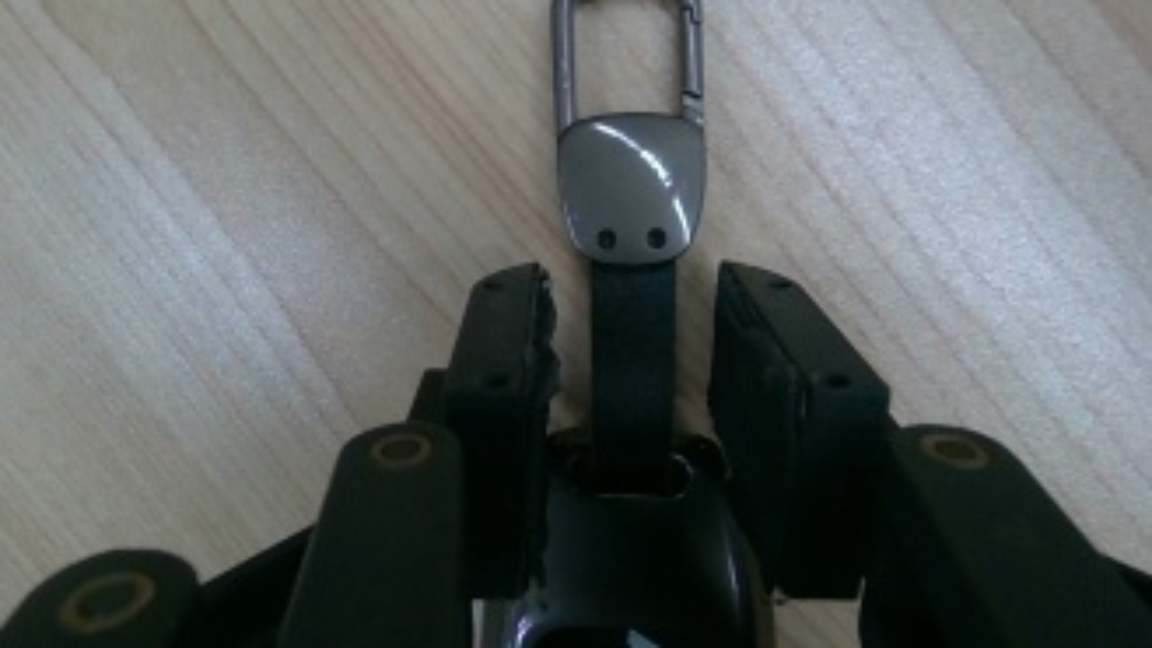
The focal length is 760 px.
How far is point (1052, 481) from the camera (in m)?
0.111
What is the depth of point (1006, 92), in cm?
10.7
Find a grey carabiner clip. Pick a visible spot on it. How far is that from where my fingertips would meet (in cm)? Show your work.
Where the fingertips would meet: pixel (626, 327), depth ≈ 11.2 cm
Grey carabiner clip: pixel (632, 155), depth ≈ 8.7 cm
Forward = object depth - fingertip depth = 8.7 - 11.2 = -2.5 cm
Right of the fingertips ≈ -0.1 cm
Down from the fingertips ≈ -2.1 cm
Total distance = √(forward² + right² + down²) = √((-2.5)² + (-0.1)² + (-2.1)²) = 3.3 cm
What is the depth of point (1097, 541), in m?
0.111
